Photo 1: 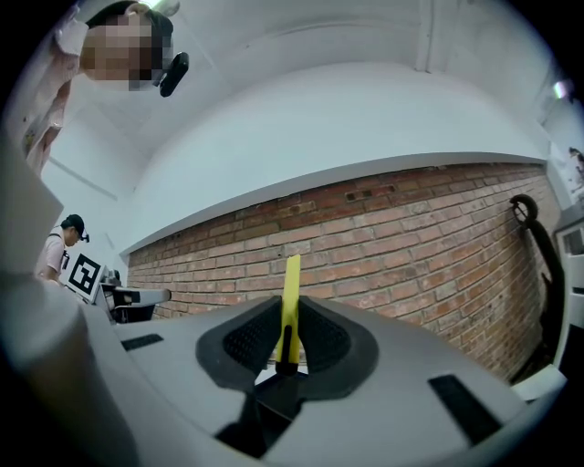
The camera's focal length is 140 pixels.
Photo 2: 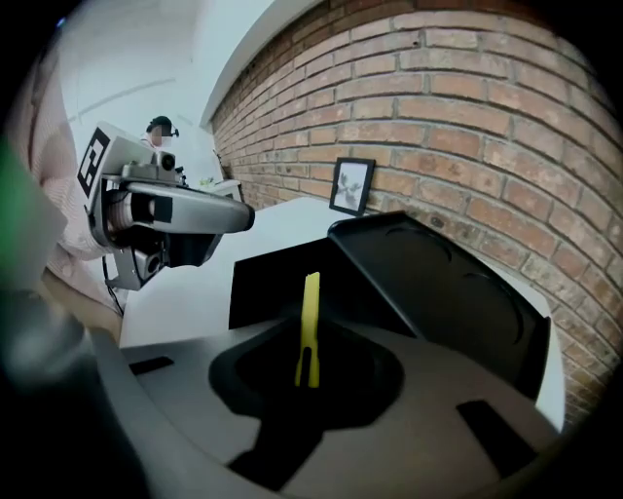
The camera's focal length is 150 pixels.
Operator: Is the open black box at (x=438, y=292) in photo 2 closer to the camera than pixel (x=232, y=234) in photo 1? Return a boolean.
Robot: true
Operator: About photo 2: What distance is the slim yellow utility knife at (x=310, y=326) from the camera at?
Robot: 10.2 cm
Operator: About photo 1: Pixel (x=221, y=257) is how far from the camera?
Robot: 63.3 cm
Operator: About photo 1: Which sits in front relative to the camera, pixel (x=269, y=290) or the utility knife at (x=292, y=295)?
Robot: the utility knife at (x=292, y=295)
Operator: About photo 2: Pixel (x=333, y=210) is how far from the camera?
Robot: 44.0 cm
